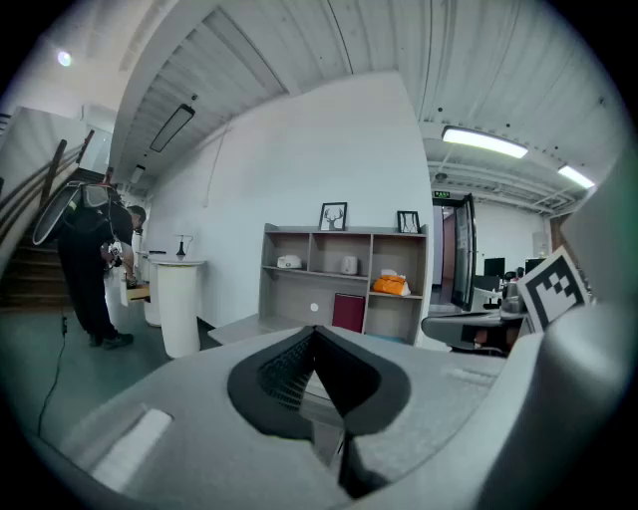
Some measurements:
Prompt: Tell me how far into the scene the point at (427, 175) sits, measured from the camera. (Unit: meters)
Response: Maybe 0.709 meters.

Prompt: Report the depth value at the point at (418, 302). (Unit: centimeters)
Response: Its depth is about 63.1 centimeters.

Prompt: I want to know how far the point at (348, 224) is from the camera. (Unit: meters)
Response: Approximately 0.851 meters.

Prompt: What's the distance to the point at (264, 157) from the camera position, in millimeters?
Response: Maybe 1120 millimeters.

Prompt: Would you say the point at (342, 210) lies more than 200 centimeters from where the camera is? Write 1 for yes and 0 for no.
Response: 0

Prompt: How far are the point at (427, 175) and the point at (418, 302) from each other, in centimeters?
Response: My estimate is 71.4 centimeters.

